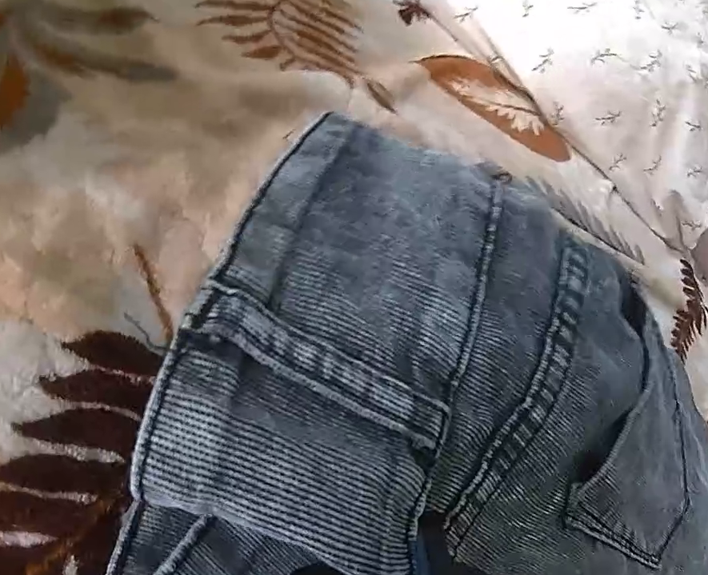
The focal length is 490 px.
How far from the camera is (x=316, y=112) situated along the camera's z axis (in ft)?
0.726

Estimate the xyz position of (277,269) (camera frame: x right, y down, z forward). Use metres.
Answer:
(-0.018, -0.005, 0.113)

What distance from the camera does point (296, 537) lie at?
0.087 m

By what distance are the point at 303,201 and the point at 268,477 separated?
0.071 meters

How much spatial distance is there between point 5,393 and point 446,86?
1.036 ft

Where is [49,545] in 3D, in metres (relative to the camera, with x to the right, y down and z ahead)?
(-0.076, 0.057, 0.090)

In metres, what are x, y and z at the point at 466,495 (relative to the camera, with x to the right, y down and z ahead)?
(0.028, 0.051, 0.111)

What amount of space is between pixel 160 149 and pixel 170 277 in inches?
2.22

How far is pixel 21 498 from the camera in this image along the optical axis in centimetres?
9.2

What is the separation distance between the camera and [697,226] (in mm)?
395

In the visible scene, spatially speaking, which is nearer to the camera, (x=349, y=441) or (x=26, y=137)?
(x=349, y=441)

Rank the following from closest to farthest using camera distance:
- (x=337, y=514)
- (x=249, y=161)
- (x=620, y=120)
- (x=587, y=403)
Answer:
(x=337, y=514) < (x=587, y=403) < (x=249, y=161) < (x=620, y=120)

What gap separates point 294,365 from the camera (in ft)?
0.335

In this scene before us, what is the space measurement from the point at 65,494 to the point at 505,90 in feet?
1.354

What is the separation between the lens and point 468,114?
0.319 metres

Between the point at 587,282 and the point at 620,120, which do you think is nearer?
the point at 587,282

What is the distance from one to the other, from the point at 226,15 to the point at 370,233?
0.193m

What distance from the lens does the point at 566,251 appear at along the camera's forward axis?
0.509 ft

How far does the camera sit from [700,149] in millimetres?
373

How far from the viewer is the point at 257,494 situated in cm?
8.8

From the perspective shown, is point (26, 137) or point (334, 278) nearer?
point (334, 278)

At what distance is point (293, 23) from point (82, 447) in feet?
0.844

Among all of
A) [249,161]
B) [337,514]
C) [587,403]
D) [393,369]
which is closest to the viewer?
[337,514]
